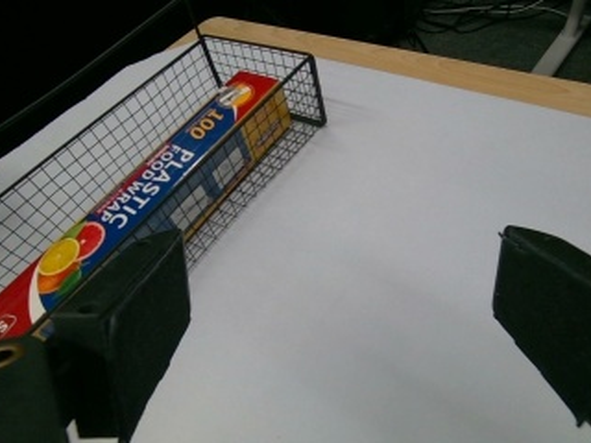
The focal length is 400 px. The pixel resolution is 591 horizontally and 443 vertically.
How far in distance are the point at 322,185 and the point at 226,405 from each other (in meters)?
0.19

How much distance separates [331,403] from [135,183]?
8.55 inches

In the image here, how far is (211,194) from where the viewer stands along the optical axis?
0.35 metres

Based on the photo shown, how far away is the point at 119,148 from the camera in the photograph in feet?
1.50

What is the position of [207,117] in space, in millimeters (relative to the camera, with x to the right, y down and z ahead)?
(-77, -92, 354)

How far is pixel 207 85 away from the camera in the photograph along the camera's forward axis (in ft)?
1.64

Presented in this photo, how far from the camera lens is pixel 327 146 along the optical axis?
38.3 cm

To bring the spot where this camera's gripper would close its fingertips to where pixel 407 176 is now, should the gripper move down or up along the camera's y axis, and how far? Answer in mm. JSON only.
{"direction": "up", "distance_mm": 47}

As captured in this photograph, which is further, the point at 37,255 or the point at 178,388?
the point at 37,255

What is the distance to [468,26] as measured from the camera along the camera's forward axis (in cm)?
150.1

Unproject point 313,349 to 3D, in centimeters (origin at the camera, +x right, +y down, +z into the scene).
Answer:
(1.2, 8.6, 26.7)

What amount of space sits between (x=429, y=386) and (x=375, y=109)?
268 millimetres

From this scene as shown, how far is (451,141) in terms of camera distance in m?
0.35

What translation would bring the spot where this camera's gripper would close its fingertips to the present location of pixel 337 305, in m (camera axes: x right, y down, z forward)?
(0.017, 0.051, 0.171)

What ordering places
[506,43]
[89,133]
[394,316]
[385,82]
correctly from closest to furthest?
[394,316] < [385,82] < [89,133] < [506,43]

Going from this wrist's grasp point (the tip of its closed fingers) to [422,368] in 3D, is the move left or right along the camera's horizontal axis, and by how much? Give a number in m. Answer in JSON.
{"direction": "right", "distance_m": 0.066}

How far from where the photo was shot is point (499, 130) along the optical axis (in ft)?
1.15

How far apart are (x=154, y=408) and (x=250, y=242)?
0.14m

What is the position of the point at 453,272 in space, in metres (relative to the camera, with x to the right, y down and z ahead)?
(0.111, 0.036, 0.278)

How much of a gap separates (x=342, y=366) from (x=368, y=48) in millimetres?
390

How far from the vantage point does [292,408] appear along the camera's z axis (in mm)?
248

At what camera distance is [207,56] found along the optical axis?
1.426 ft

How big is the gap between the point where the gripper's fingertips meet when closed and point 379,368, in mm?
167

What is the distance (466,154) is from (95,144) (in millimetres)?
402

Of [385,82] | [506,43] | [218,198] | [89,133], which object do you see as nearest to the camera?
[218,198]

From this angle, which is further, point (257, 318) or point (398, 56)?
point (398, 56)

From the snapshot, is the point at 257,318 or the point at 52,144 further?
the point at 52,144
